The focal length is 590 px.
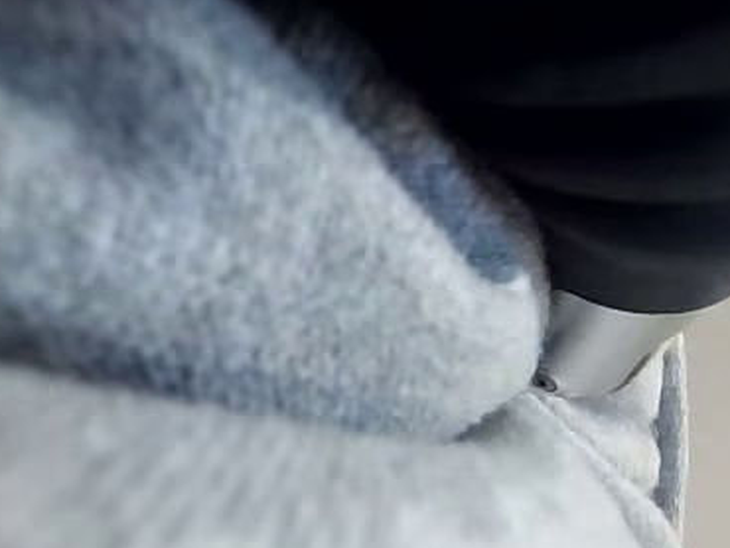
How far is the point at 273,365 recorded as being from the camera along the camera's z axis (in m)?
0.07

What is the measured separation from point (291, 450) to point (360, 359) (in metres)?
0.01

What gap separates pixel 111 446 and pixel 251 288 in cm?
2.3

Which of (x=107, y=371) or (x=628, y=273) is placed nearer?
(x=107, y=371)

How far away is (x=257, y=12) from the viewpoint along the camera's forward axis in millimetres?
69

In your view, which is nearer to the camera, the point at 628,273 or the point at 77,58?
the point at 77,58

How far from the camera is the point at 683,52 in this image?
0.06 m

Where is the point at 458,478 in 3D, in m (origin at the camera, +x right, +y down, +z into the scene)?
(0.011, 0.025, 0.075)

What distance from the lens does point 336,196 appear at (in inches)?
2.57

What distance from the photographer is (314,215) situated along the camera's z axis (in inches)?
2.56

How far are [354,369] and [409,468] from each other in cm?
1.3

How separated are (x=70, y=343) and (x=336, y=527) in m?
0.04

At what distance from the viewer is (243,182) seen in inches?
2.47

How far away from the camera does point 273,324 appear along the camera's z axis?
67mm

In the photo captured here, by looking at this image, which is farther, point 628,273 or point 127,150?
point 628,273

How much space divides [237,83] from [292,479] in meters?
0.04

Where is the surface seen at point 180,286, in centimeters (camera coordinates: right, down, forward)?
(-1.9, 0.1, 6.1)

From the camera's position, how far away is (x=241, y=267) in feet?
0.21

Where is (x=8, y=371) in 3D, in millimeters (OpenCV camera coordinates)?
(-38, 10, 61)

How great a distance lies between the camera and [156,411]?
0.06 m

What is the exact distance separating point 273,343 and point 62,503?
2.6 cm
